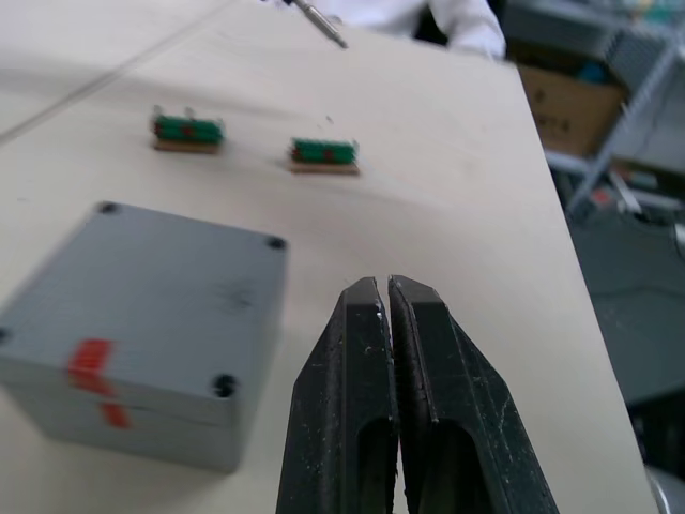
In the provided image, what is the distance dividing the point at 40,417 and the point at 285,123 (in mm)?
271

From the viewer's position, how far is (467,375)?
0.215ft

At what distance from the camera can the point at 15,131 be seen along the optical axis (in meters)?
0.271

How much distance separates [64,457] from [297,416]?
0.420 feet

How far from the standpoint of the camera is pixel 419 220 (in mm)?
286

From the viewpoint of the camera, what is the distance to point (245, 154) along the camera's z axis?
1.001 ft

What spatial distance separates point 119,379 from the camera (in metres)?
0.114

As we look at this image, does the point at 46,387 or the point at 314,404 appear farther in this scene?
the point at 46,387

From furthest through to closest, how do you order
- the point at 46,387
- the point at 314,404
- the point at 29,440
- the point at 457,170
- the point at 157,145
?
the point at 457,170 > the point at 157,145 > the point at 29,440 > the point at 46,387 > the point at 314,404

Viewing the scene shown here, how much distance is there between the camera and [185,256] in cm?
15.2

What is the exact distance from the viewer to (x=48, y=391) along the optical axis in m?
0.123

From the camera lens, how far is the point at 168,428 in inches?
5.13

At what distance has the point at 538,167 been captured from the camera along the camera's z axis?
379mm

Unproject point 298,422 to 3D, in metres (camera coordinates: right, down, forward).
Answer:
(-0.006, 0.025, 0.062)

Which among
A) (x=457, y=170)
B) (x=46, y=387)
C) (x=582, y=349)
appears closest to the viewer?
(x=46, y=387)

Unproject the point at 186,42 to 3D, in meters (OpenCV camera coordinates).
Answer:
(-0.161, -0.219, 0.432)

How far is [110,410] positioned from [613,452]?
206 millimetres

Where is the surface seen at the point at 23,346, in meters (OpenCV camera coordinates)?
(-0.089, 0.026, 0.116)

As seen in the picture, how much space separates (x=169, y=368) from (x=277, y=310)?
5.8cm

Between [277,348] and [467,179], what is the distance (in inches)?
8.73

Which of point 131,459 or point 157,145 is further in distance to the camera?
point 157,145

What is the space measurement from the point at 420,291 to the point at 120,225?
125 millimetres

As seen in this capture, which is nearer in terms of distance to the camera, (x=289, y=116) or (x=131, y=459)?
(x=131, y=459)
